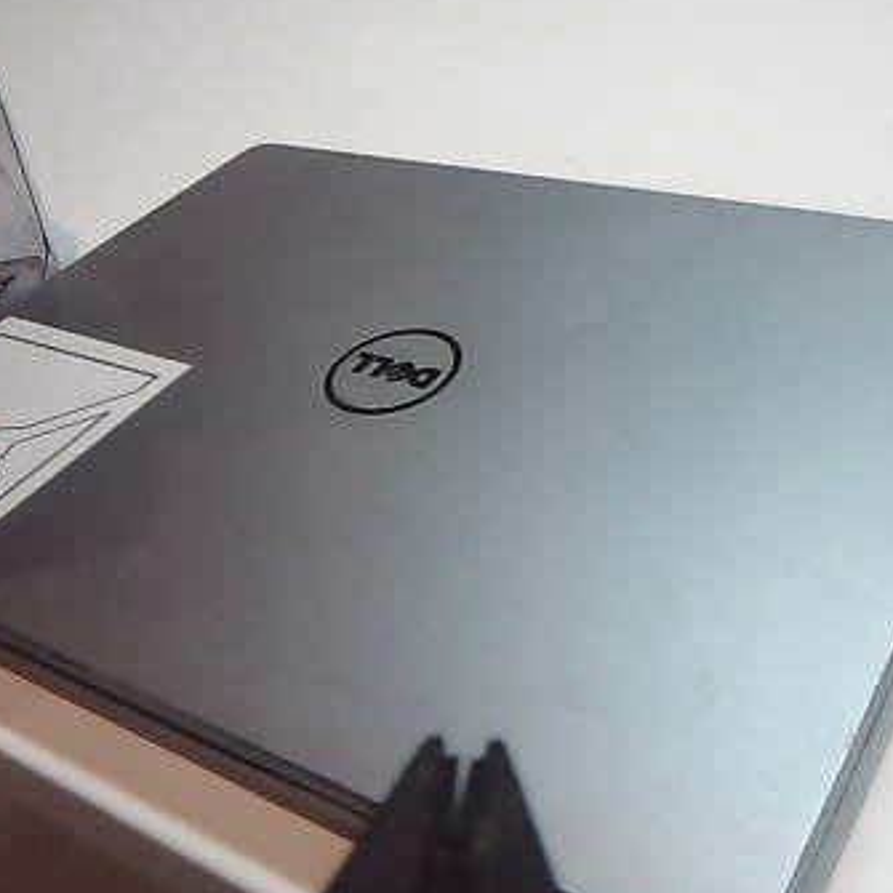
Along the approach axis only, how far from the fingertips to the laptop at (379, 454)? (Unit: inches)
7.3 in
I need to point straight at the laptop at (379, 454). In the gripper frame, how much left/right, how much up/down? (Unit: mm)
47 mm to the left, then 112 mm down
